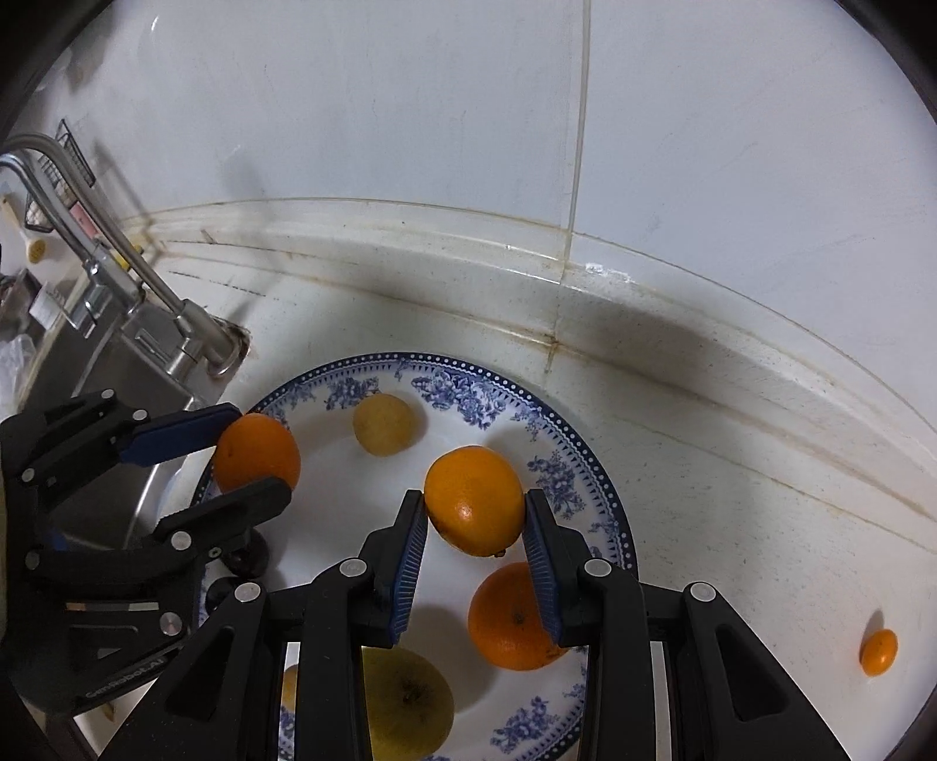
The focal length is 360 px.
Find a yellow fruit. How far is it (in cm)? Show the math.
Location: (385, 421)
Edge pixels: (374, 394), (394, 454)
Size in the image = sqrt((394 - 374)^2 + (454 - 394)^2) = 63 px
Real size ≈ 2.7 cm
Depth = focal length * real size / size in the image = 360 * 2.7 / 63 = 15.4 cm
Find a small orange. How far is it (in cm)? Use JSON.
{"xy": [255, 448], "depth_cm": 12.1}
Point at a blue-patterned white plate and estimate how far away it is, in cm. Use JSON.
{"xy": [349, 492], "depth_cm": 15.4}
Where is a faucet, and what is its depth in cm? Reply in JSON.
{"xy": [206, 339], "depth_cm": 19.5}
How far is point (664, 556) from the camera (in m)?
0.133
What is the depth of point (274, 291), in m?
0.230
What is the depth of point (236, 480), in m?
0.115
